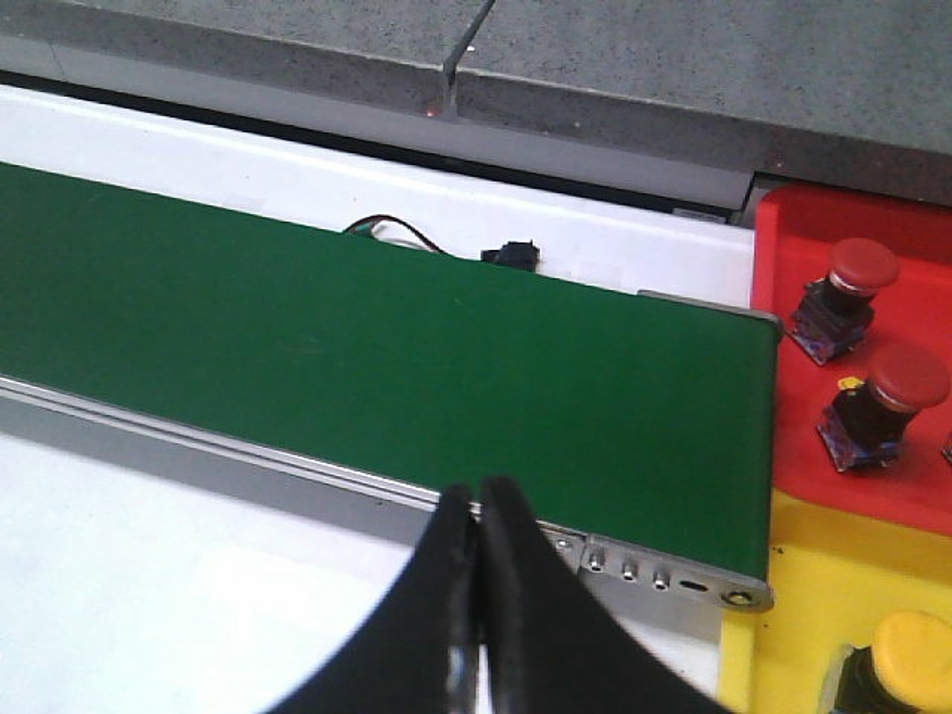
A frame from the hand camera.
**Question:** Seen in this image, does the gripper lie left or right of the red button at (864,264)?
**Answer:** left

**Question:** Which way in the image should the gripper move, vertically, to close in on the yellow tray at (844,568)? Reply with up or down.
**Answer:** down

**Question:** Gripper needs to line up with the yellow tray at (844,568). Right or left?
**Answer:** right

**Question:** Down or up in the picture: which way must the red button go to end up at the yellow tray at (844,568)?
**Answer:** down

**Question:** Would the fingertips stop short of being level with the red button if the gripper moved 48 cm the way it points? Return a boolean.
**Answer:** false

